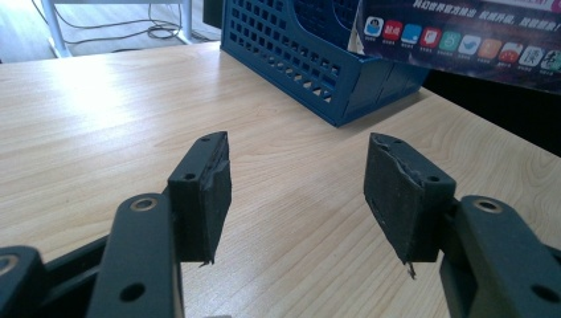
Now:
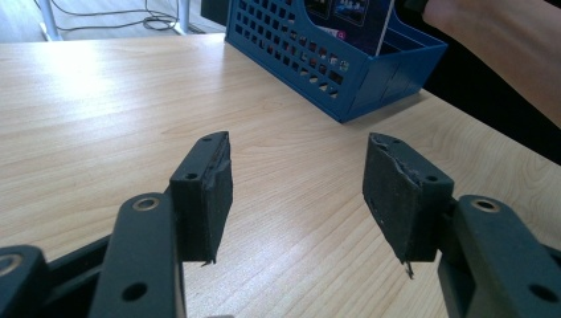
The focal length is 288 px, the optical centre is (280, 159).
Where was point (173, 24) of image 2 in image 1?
[177, 32]
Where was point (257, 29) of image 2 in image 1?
[250, 36]
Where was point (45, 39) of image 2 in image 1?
[53, 53]
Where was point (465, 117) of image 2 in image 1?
[466, 114]
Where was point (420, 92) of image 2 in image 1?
[419, 90]
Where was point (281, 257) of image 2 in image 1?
[271, 267]
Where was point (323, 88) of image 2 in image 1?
[317, 92]
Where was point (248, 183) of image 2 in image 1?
[239, 193]
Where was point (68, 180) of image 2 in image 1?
[61, 197]
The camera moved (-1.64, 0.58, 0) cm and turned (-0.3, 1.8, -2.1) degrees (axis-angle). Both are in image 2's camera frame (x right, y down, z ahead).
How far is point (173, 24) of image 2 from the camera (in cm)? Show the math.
Same point in image 1: (177, 32)
Lens distortion: small
With the camera's turn undone = (177, 32) rotated by (0.3, -1.8, 2.1) degrees = (171, 25)
Disparity in x = 171 - 173 = -2 px, too small to triangulate
Depth ~ 199.2 cm
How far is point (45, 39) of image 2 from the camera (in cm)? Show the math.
Same point in image 1: (53, 53)
Lens distortion: small
With the camera's turn undone = (53, 53) rotated by (0.3, -1.8, 2.1) degrees = (42, 40)
Disparity in x = 42 - 45 = -3 px, too small to triangulate
Depth ~ 145.7 cm
